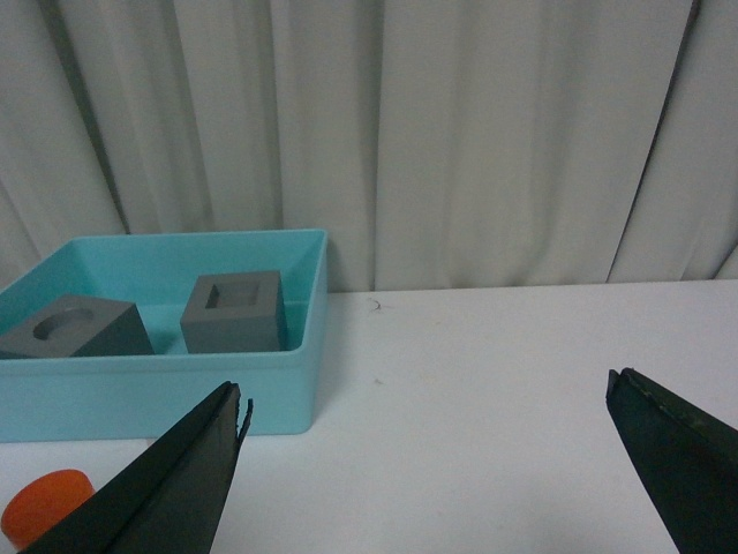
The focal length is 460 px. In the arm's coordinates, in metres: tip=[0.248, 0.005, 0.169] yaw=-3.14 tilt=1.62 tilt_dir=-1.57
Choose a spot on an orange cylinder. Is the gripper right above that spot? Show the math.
Orange cylinder: at (46, 502)
Spot straight below the gripper: below the picture
Gap right in the picture ≈ -0.214 m
Gap up in the picture ≈ 0.107 m
Picture right, in the arm's axes = (cos(yaw), sin(yaw)) = (cos(-3.14), sin(-3.14)) = (-1.000, -0.002)
Picture up, in the arm's axes = (-sin(yaw), cos(yaw)) = (0.002, -1.000)
Move = gap right × picture right + gap up × picture up = -0.214 × (-1.000, -0.002) + 0.107 × (0.002, -1.000) = (0.214, -0.107) m
Target = tip + move = (0.248, 0.005) + (0.214, -0.107) = (0.462, -0.102) m
Distance to move = √(0.214² + (-0.107)²) = 0.239 m
Lined up (within 0.02 m)? 0.239 ≥ 0.02, so no
